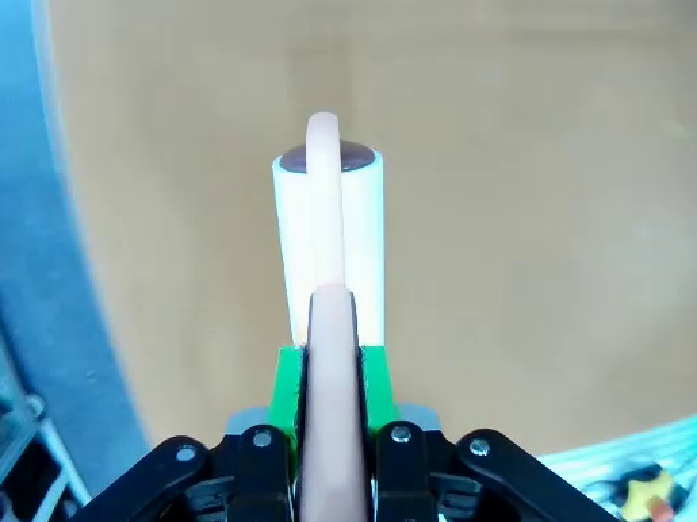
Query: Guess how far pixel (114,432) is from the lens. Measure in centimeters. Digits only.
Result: 149.4
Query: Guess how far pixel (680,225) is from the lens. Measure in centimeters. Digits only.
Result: 43.2
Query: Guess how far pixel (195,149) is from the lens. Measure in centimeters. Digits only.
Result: 39.1
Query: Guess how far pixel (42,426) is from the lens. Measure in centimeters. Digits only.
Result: 145.4
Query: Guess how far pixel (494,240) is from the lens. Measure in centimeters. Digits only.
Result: 43.0
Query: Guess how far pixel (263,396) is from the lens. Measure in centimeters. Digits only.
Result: 48.0
